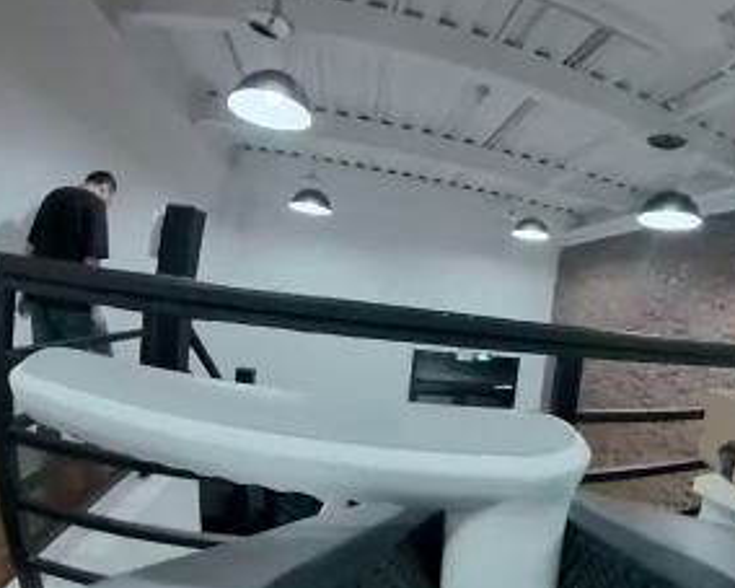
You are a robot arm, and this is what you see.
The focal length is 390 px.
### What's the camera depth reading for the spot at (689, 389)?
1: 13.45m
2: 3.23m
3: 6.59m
2: 3.23m

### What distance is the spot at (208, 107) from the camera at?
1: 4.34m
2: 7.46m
1: 4.34m

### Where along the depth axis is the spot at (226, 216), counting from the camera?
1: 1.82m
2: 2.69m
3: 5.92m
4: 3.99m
3: 5.92m

